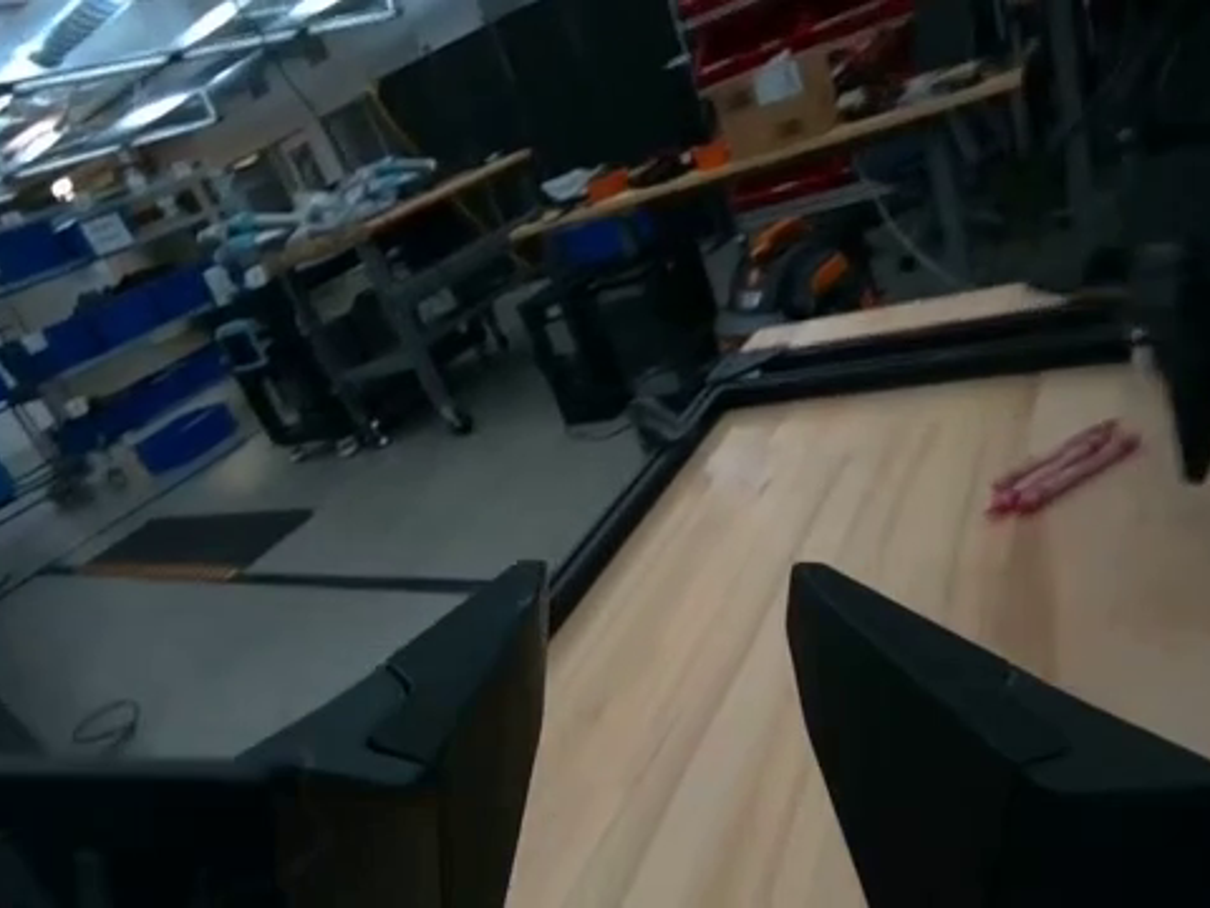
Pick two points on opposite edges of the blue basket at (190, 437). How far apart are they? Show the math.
Actual span ≈ 56.4 cm
Edge pixels: (142, 463), (231, 412)
Apparent span = √((231 − 142)² + (463 − 412)²) = 103 px
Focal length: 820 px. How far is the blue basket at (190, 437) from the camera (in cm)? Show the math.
Distance from the camera = focal length × actual span ÷ apparent span = 820 × 56.4 ÷ 103 = 449.0 cm
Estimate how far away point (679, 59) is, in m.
4.24
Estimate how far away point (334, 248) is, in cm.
340.9
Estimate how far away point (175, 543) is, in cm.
378.5
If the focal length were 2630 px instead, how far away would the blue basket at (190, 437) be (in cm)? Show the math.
Distance from the camera = focal length × actual span ÷ apparent span = 2630 × 56.4 ÷ 103 = 1440.1 cm
